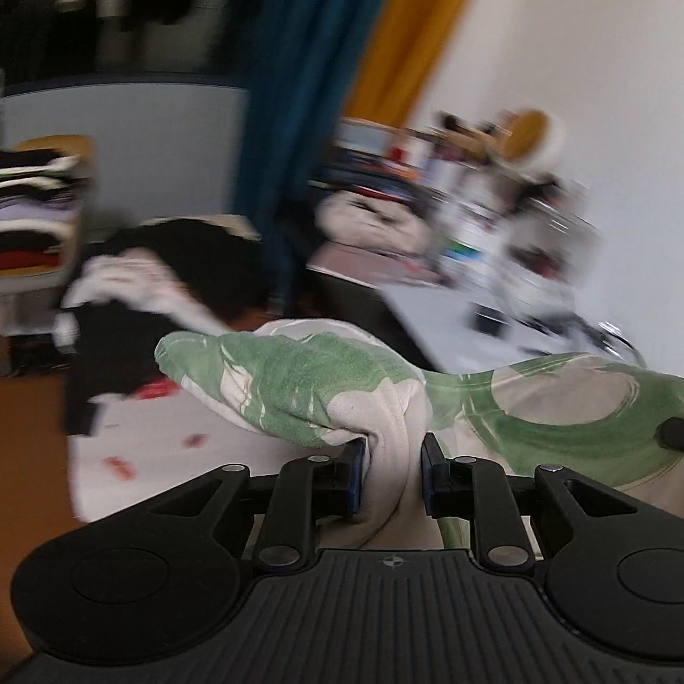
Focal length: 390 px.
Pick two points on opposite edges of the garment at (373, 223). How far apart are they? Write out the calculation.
Real span ~ 29.1 cm
Edges: (315, 210), (429, 237)
Span in pixels = sqrt((429 - 315)**2 + (237 - 210)**2) = 117 px
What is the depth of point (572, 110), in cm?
82.6
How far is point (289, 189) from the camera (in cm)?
111.6
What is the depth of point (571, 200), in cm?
87.9
